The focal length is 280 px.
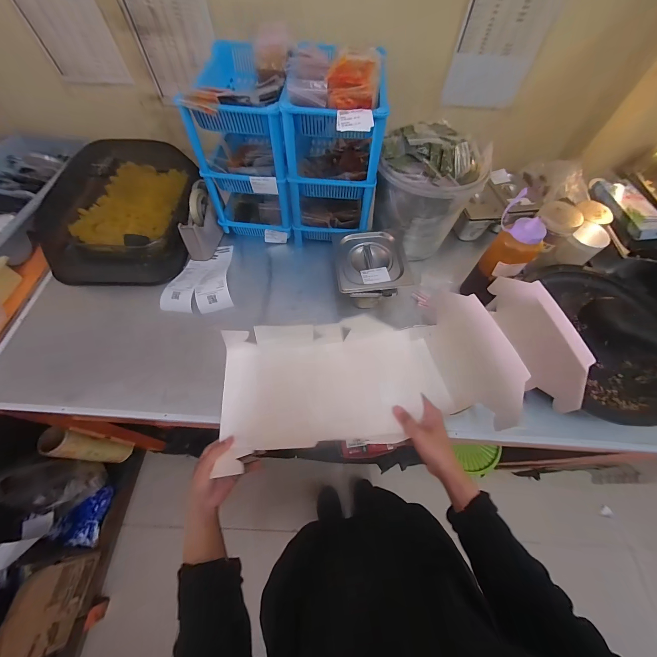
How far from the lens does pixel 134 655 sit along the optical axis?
1.029 m

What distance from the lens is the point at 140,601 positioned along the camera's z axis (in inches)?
43.02

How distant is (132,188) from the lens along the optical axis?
32.69 inches

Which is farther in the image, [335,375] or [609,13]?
[609,13]

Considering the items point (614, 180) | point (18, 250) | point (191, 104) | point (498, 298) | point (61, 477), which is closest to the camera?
point (191, 104)

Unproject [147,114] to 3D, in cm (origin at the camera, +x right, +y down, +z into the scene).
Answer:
(-57.3, -67.7, 89.2)

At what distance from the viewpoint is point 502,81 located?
768 millimetres

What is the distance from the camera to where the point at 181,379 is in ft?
2.020

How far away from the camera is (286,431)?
480 millimetres

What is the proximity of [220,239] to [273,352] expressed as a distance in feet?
1.443

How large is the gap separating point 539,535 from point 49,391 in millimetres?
2106

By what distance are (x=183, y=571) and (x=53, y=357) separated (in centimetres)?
59.8

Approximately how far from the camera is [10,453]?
791 millimetres

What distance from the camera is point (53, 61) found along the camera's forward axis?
793 mm

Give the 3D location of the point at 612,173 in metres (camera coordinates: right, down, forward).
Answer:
(0.829, -0.452, 0.823)

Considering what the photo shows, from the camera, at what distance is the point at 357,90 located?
0.482 metres

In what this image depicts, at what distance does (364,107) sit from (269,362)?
488 millimetres

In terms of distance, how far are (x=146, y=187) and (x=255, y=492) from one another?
1.229 meters

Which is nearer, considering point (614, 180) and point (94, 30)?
point (94, 30)

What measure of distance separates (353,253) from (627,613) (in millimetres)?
2112

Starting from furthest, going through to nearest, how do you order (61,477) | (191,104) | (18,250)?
1. (61,477)
2. (18,250)
3. (191,104)

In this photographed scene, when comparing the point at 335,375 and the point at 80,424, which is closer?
the point at 335,375

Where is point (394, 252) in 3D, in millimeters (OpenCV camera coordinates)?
(151, -173, 643)
